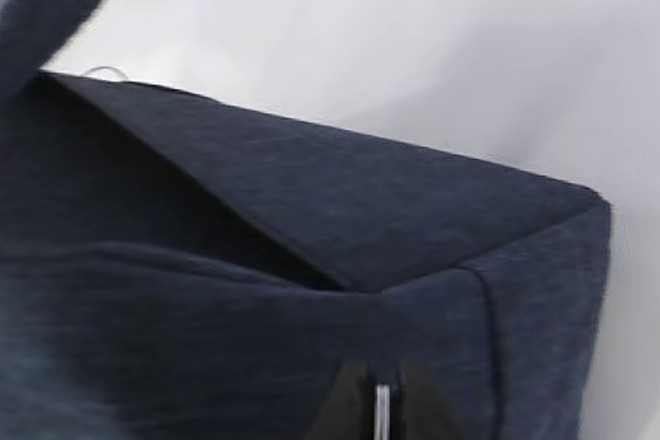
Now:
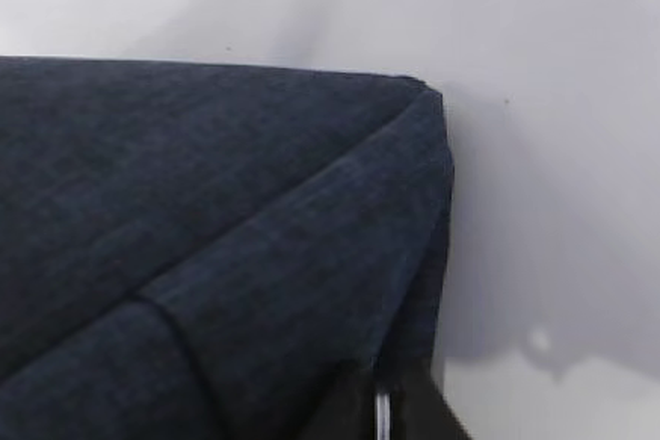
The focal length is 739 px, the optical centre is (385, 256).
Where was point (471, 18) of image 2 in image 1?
[637, 187]
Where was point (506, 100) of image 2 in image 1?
[658, 244]
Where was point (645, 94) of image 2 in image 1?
out of view
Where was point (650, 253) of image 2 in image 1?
out of view
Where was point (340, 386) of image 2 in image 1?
on the gripper
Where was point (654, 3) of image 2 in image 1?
out of view
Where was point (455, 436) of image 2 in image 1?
on the gripper
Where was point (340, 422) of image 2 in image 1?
on the gripper
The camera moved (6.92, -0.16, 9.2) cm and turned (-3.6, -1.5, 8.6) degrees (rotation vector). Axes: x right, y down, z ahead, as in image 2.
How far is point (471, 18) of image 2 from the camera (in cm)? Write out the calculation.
Same point in image 1: (637, 187)
Lens distortion: small
Without the rotation = (637, 187) rotated by (3.6, 1.5, -8.6) degrees = (644, 100)
Parallax in x = 644 − 471 = 173 px
Pixels from centre = 644 − 385 = 259 px
Depth = (focal length × move right − pixels from centre × move ahead) / parallax = (739 × 6.92 − 259 × 9.2) / 173 = (5113.88 − 2382.8) / 173 = 2731.08 / 173 = 15.8 cm
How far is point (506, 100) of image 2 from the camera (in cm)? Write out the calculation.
Same point in image 1: (658, 244)
Lens distortion: small
Without the rotation = (658, 244) rotated by (3.6, 1.5, -8.6) degrees = (673, 154)
Parallax in x = 673 − 506 = 167 px
Pixels from centre = 673 − 385 = 288 px
Depth = (focal length × move right − pixels from centre × move ahead) / parallax = (739 × 6.92 − 288 × 9.2) / 167 = (5113.88 − 2649.6) / 167 = 2464.28 / 167 = 14.8 cm
